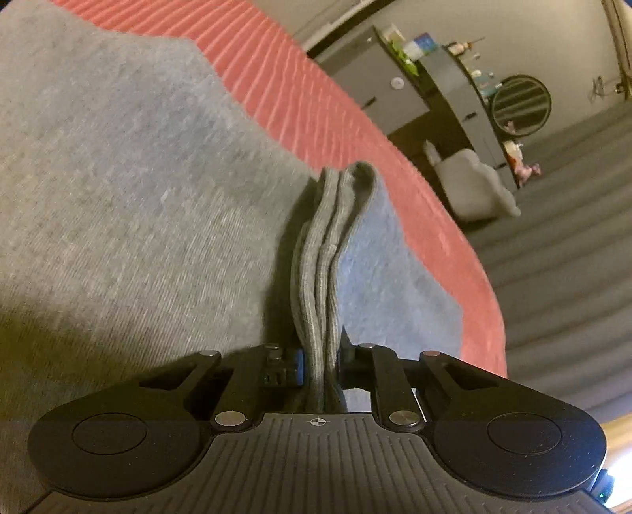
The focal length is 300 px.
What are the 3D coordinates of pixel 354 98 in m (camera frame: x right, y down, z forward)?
(0.167, -0.752, 1.221)

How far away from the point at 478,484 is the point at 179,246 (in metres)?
0.13

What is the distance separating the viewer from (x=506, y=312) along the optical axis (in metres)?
1.28

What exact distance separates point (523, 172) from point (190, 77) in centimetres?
206.9

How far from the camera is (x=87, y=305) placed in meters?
0.08

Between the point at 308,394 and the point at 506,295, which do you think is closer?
the point at 308,394

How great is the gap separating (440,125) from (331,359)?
1.58 meters

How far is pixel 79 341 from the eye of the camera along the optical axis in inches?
2.83

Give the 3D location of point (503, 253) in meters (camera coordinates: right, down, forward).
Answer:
(1.058, -0.045, 1.462)

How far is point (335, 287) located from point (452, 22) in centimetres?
177.4

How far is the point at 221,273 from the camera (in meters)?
0.12

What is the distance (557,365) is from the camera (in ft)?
3.06

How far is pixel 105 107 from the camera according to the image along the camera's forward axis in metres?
0.09

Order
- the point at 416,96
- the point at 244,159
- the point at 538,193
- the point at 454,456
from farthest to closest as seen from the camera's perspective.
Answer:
the point at 538,193 > the point at 416,96 > the point at 244,159 > the point at 454,456

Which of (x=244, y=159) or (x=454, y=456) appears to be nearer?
(x=454, y=456)

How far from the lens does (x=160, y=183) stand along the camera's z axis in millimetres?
113

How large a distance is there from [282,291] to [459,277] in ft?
1.44

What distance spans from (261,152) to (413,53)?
1.62 meters

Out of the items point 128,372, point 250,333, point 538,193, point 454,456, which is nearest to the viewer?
point 454,456

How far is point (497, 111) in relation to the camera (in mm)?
1469

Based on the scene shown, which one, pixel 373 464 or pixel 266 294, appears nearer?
pixel 373 464

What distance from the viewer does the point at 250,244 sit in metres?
0.14

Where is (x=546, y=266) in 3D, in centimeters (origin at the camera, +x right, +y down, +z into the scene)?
(119.3, 2.7, 121.8)
